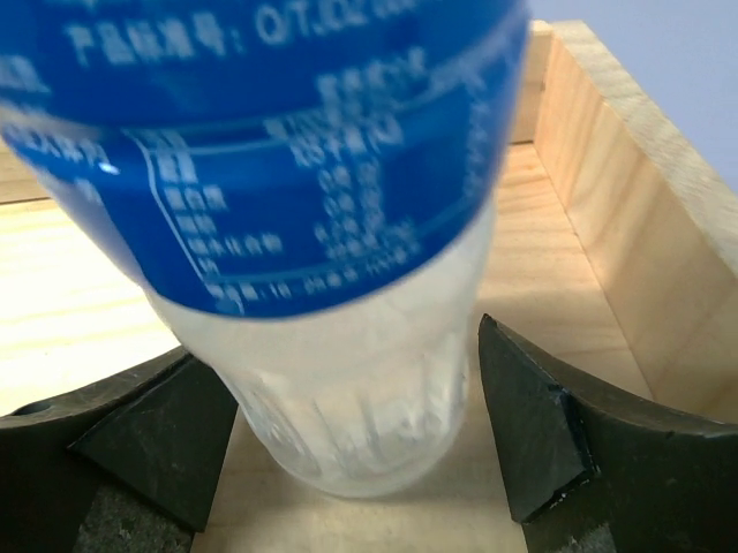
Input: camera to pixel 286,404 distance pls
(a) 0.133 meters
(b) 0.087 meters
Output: b
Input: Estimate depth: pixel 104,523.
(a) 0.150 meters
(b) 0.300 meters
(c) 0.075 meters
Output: c
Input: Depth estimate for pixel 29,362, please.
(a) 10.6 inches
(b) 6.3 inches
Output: b
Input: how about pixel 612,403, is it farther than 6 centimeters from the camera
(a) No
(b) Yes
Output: b
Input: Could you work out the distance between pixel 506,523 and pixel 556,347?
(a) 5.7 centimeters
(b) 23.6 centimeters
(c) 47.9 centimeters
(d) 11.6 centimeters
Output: a
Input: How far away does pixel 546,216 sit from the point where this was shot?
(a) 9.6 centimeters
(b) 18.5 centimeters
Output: b
